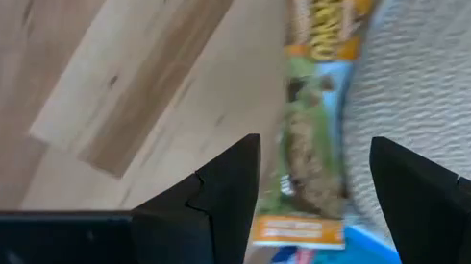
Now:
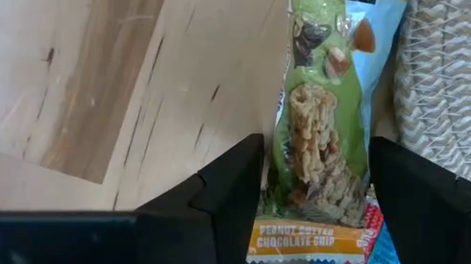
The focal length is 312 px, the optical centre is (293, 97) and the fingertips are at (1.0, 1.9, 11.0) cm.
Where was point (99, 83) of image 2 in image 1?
[141, 103]
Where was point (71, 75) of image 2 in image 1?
[123, 94]
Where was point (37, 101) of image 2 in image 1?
[93, 110]
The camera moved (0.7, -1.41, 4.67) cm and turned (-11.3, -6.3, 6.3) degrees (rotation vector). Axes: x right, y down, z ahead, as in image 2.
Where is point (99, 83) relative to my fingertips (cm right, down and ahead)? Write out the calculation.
Match in image 1: (141, 103)
Lens distortion: small
Corrected for the turn = (141, 103) rotated by (11.3, 6.3, -6.3) degrees = (178, 56)
Parallax in x = 178 - 99 = 79 px
Pixels from centre = 178 - 293 = -115 px
Depth = (focal length * move right - pixels from centre * move ahead) / parallax = (312 * 0.7 - (-115) * 4.67) / 79 = (218.4 - (-537.05)) / 79 = 755.45 / 79 = 9.6 cm
Right of the camera = (x - centre x) * depth / focal length = (99 - 293) * 9.6 / 312 = -6.0 cm
Down from the camera = (y - centre y) * depth / focal length = (83 - 97) * 9.6 / 312 = -0.4 cm
From the fingertips = (right, down, depth) - fingertips = (-6.0, -0.4, 9.6) - (1.0, 1.9, 11.0) = (-7.0, -2.3, -1.4) cm
Is that point where the fingertips would close? no
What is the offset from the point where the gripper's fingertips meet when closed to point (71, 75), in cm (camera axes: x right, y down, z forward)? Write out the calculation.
Match in image 1: (123, 94)
Lens distortion: small
Corrected for the turn = (123, 94) rotated by (11.3, 6.3, -6.3) degrees = (160, 50)
Parallax in x = 160 - 71 = 89 px
Pixels from centre = 160 - 293 = -133 px
Depth = (focal length * move right - pixels from centre * move ahead) / parallax = (312 * 0.7 - (-133) * 4.67) / 89 = (218.4 - (-621.11)) / 89 = 839.51 / 89 = 9.4 cm
Right of the camera = (x - centre x) * depth / focal length = (71 - 293) * 9.4 / 312 = -6.7 cm
Down from the camera = (y - centre y) * depth / focal length = (75 - 97) * 9.4 / 312 = -0.7 cm
From the fingertips = (right, down, depth) - fingertips = (-6.7, -0.7, 9.4) - (1.0, 1.9, 11.0) = (-7.7, -2.6, -1.6) cm
Is that point where the fingertips would close? no
